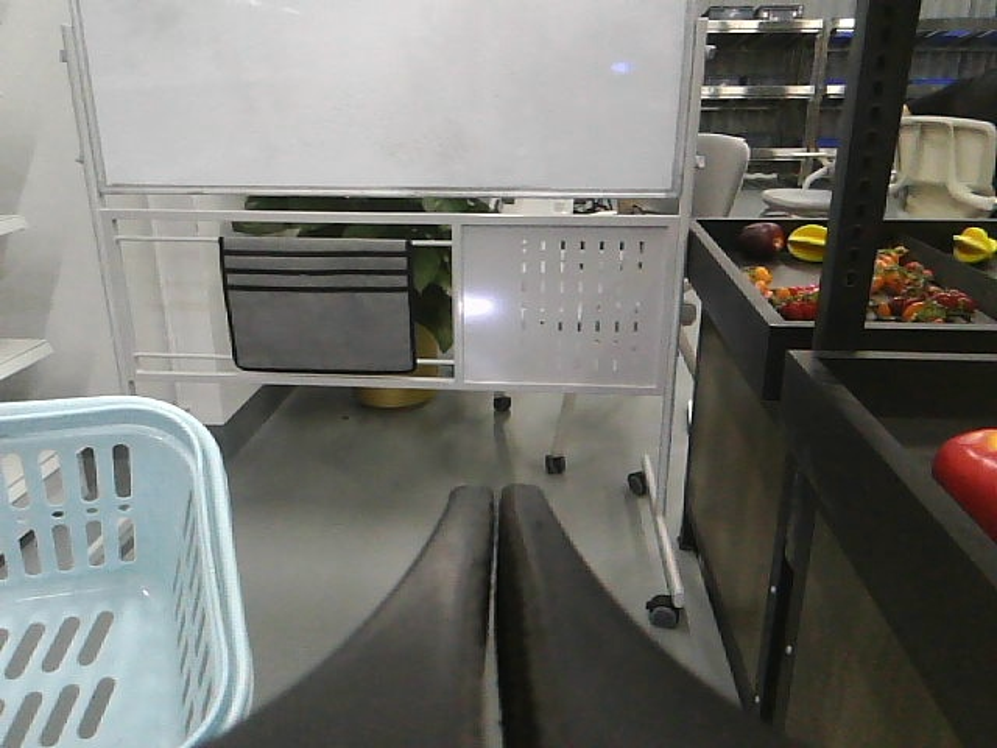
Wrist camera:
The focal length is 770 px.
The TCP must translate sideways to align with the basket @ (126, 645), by 7.6 in left.
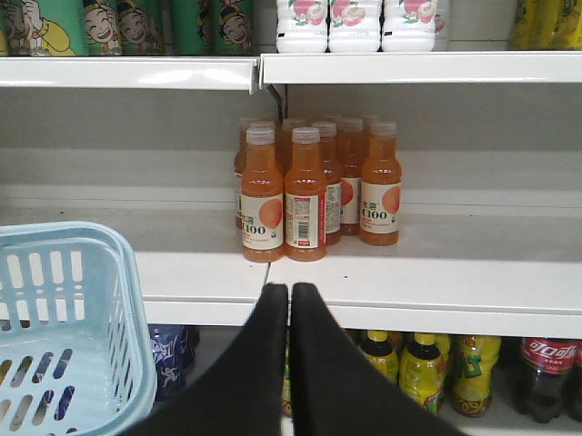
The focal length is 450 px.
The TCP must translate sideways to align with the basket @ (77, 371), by 7.5 in left.
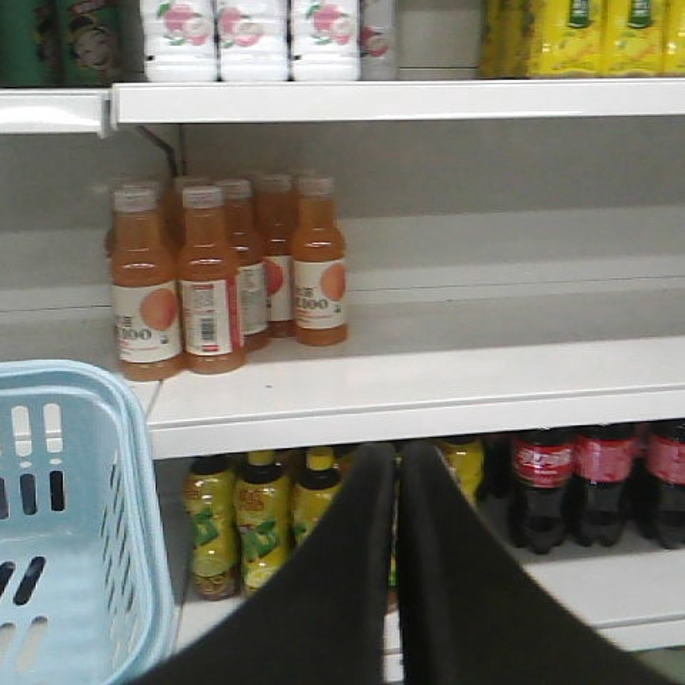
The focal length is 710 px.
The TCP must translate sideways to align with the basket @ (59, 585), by 8.1 in left.
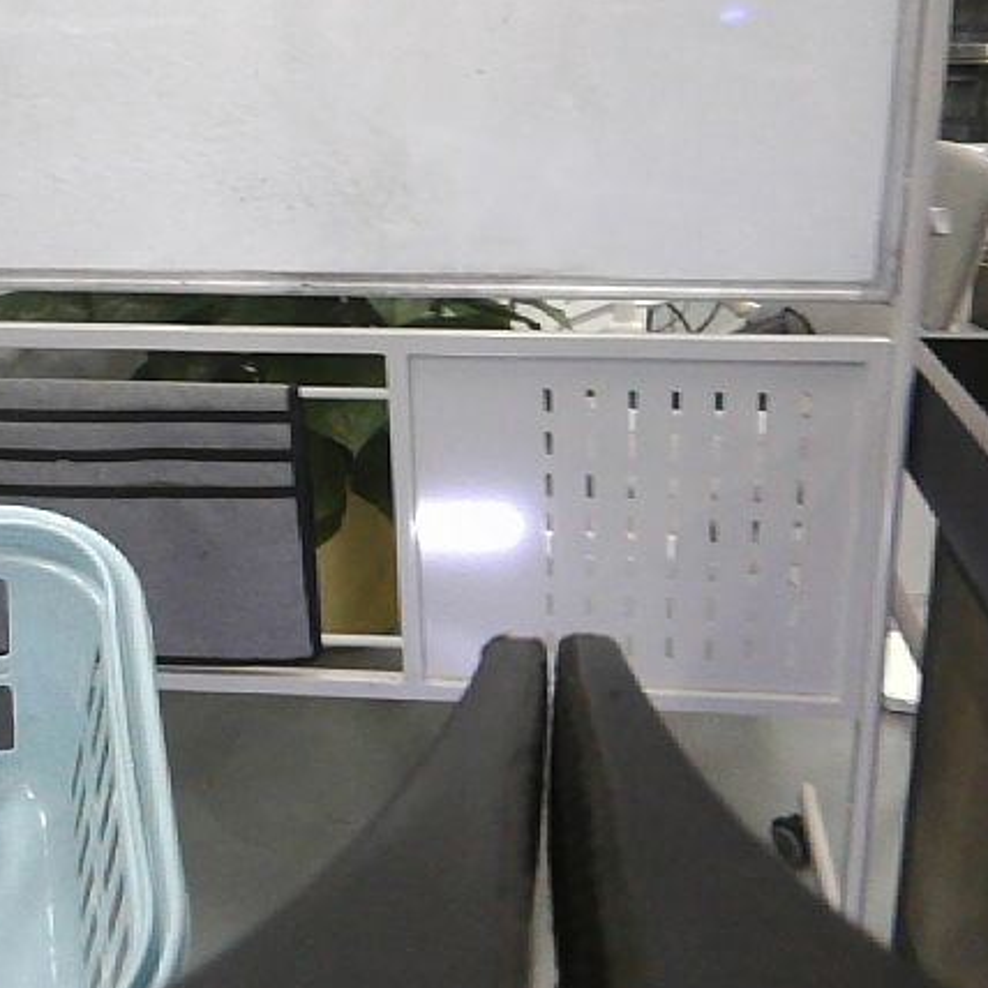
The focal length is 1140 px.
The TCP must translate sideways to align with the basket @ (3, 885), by 7.5 in left.
